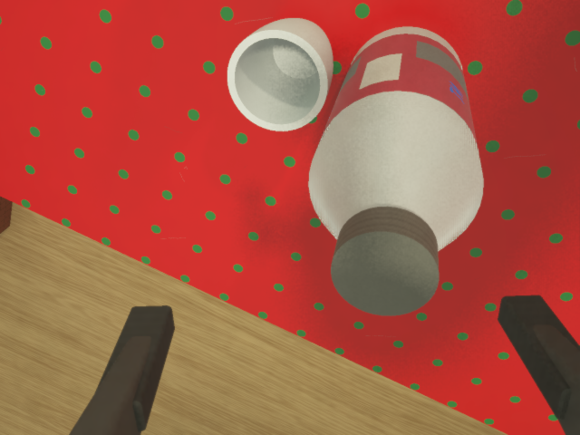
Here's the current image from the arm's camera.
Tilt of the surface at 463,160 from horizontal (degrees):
61
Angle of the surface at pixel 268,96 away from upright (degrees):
6
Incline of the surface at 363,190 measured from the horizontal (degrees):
61
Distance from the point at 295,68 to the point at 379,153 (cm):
14
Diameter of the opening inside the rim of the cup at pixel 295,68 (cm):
4
